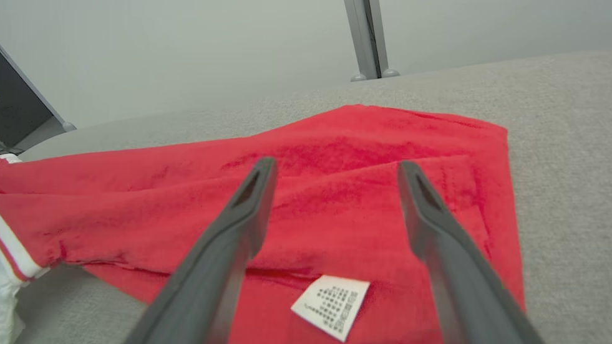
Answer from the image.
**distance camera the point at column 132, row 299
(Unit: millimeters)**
About 216 millimeters.

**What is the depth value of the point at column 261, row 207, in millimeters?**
About 89 millimeters.

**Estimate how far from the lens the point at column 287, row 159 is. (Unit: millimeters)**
About 239 millimeters.

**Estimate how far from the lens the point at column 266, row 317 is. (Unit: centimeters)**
About 16.5 centimeters.

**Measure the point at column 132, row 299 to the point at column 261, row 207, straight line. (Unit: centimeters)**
About 17.7 centimeters.

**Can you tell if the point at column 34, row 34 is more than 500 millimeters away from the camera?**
Yes.

